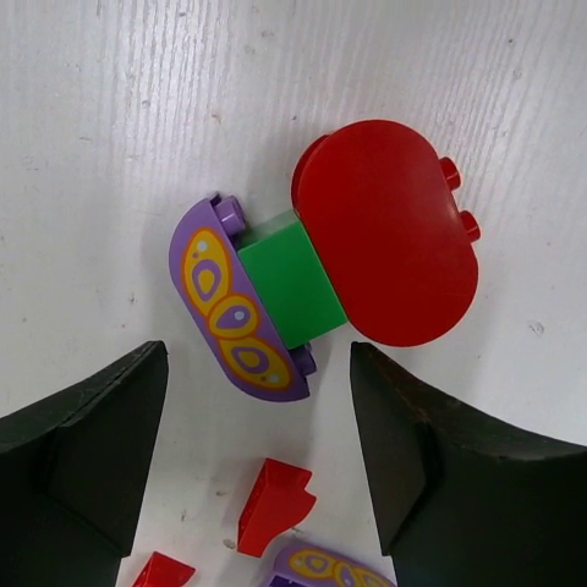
* **nearer jaws the green brick @ <294, 279> vs the small red wedge @ <273, 504>:** The green brick.
* **fingertip advance needed to reach the red oval plate @ <393, 234>:** 1.1 cm.
* **measured fingertip distance to the purple patterned brick @ <325, 569>:** 9.3 cm.
